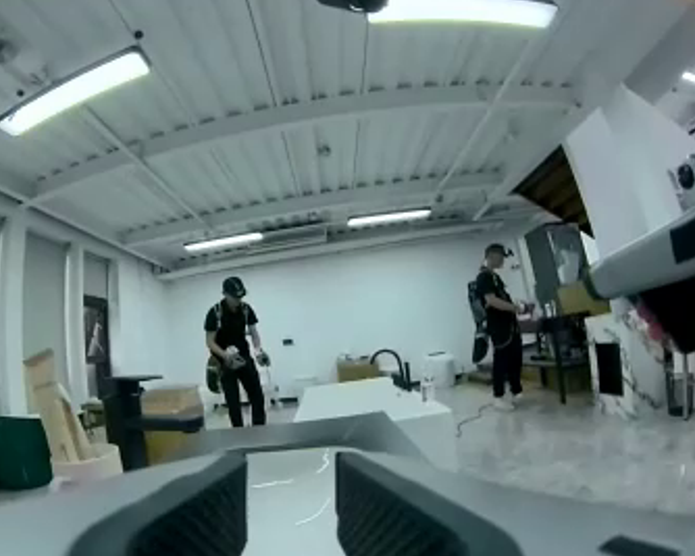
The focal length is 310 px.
3D dist the spot at 111,169 to the spot at 539,382 = 16.9 ft
3D distance between the spot at 473,257 and the spot at 163,442 = 15.7 ft
shallower of the spot at 313,332 and the spot at 111,169 = the spot at 111,169
the spot at 539,382 depth from viewpoint = 12.0 ft
excess range of the spot at 473,257 relative to the spot at 48,411 = 15.4 ft
depth of the spot at 232,309 = 8.2 ft
the spot at 313,332 ↔ the spot at 48,411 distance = 14.1 ft
depth of the spot at 163,442 = 7.1 ft
